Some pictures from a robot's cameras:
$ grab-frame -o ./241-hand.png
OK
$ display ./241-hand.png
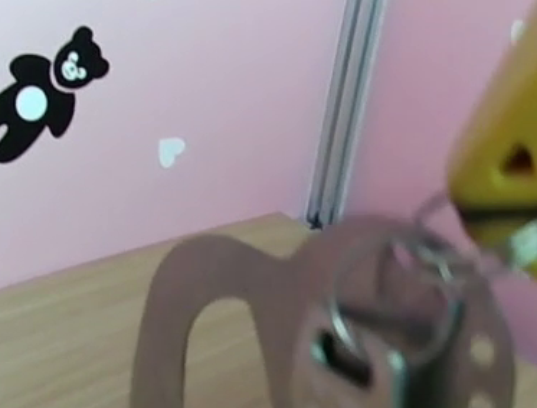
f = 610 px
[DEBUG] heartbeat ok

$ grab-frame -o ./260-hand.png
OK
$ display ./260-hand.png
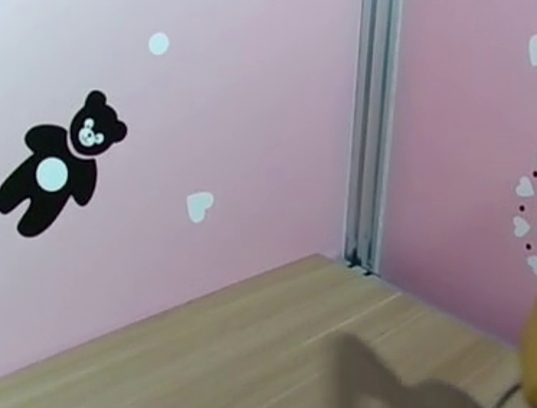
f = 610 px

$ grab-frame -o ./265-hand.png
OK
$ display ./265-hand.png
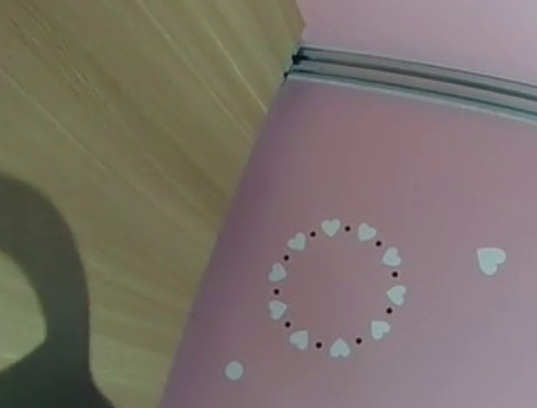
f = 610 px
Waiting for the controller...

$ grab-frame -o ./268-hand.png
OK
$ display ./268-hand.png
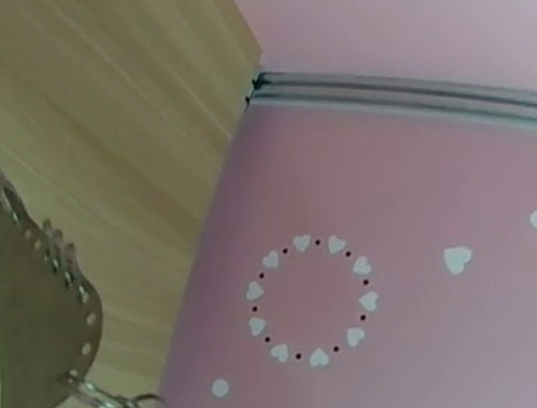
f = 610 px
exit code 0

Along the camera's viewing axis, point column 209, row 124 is 73 centimetres out.
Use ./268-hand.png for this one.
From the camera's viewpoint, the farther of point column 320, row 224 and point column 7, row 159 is point column 320, row 224.
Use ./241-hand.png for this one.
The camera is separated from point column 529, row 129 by 7 centimetres.
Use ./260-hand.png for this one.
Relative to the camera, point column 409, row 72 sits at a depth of 73 centimetres.
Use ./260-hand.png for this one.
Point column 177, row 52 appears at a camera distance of 60 centimetres.
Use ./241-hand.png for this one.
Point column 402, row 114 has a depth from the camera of 74 centimetres.
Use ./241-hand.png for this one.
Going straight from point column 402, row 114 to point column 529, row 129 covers 70 centimetres.
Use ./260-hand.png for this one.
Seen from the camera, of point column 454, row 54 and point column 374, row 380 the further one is point column 454, row 54.
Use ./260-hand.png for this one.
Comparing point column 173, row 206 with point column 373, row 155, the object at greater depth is point column 373, row 155.
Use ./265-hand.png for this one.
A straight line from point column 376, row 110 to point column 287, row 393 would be 39 centimetres long.
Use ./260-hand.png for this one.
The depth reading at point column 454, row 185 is 71 centimetres.
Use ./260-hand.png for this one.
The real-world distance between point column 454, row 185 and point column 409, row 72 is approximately 15 centimetres.
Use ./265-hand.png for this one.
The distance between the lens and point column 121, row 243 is 54 centimetres.
